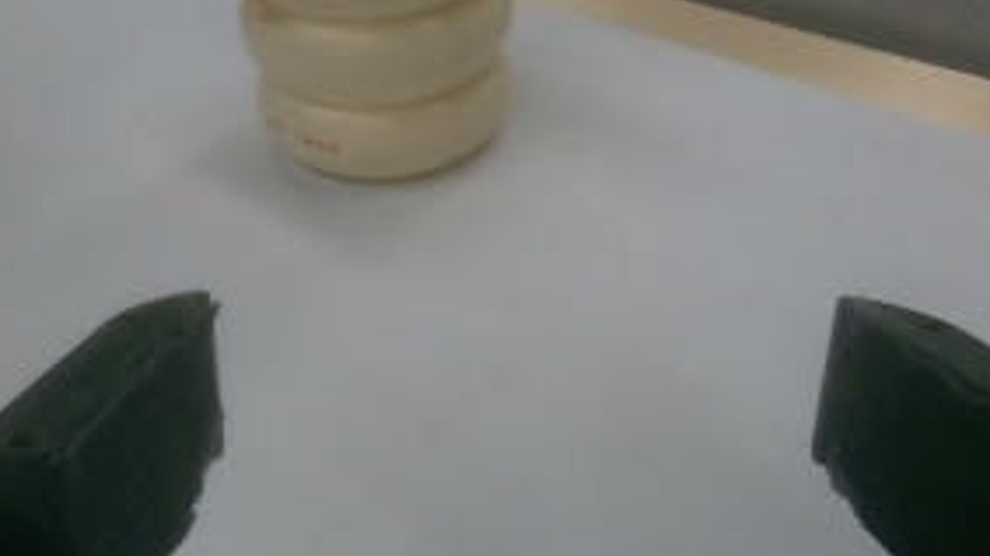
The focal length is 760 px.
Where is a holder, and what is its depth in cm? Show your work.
Pixel: (376, 19)
Endpoints: (243, 19), (508, 19)
Size in the image = 508 − 243 = 265 px
True size ≈ 9.5 cm
Depth = focal length × true size / size in the image = 760 × 9.5 / 265 = 27.2 cm
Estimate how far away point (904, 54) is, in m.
1.81
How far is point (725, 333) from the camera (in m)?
0.23
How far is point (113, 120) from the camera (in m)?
0.34
